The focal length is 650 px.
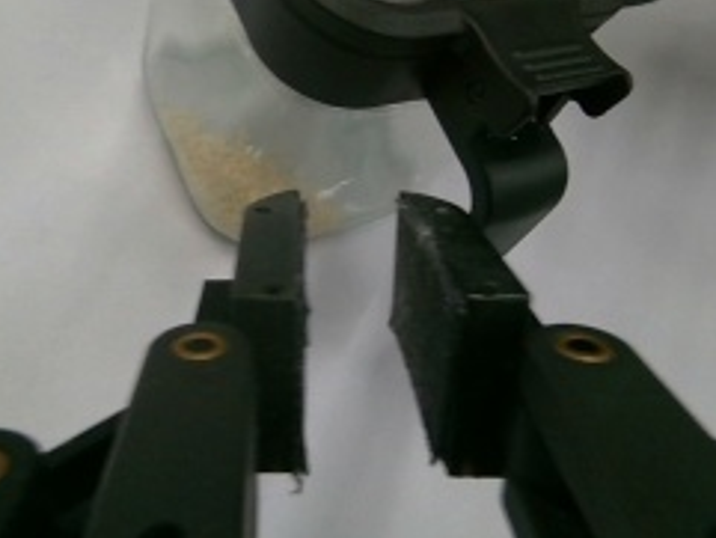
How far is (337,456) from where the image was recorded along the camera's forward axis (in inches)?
6.17

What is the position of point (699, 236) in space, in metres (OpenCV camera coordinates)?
(0.116, -0.012, 0.234)

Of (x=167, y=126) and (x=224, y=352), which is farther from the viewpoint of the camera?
(x=167, y=126)

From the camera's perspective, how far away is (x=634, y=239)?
0.223 m

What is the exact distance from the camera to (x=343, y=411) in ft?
0.530

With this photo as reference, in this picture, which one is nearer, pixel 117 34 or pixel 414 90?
pixel 414 90

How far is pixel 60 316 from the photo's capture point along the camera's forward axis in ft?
0.468

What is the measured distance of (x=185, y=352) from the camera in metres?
0.072

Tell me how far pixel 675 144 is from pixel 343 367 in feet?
0.532

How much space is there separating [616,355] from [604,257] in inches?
5.82

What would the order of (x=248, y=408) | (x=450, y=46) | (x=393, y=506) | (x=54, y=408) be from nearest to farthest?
1. (x=248, y=408)
2. (x=450, y=46)
3. (x=54, y=408)
4. (x=393, y=506)

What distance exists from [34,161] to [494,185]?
115mm

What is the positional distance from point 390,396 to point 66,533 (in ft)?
0.369

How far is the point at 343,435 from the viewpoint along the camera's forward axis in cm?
15.9

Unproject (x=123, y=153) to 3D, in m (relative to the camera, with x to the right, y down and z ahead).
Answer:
(-0.062, -0.031, 0.163)

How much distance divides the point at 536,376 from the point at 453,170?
13.6 centimetres

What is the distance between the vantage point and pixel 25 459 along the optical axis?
5.7cm

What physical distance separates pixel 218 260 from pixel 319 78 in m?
0.068

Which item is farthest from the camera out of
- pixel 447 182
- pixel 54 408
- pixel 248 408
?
pixel 447 182

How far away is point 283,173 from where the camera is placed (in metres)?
0.165

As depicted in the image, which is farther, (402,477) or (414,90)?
(402,477)

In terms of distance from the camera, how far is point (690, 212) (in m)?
0.238

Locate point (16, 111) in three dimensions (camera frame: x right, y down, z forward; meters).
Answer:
(-0.089, -0.041, 0.156)
